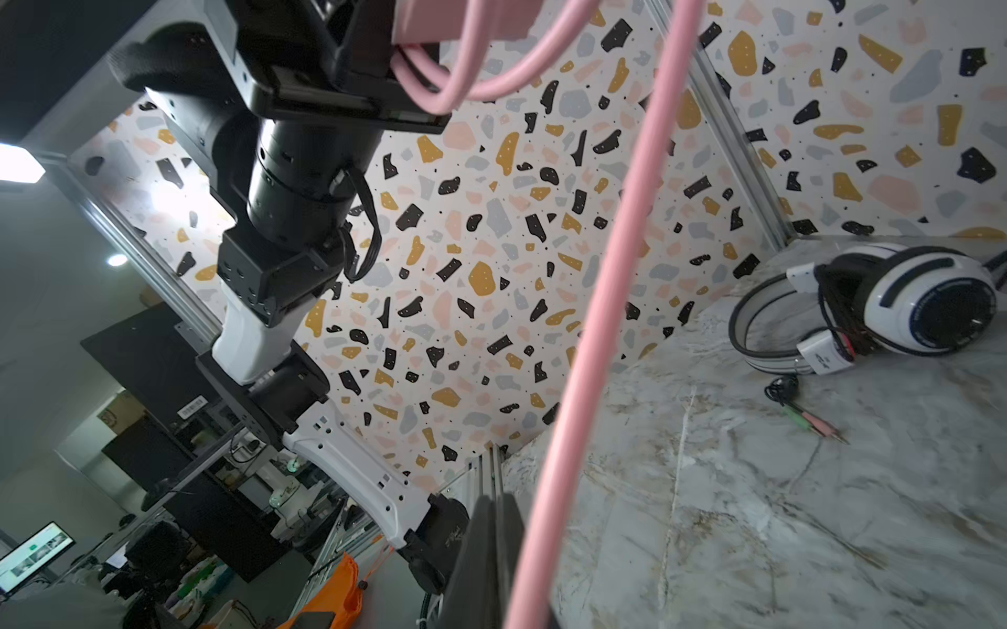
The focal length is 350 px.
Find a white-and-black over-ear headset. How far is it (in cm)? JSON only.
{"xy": [903, 300], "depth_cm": 33.9}
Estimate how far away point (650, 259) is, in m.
0.737
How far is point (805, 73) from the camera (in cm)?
51.4
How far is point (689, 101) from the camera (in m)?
0.676
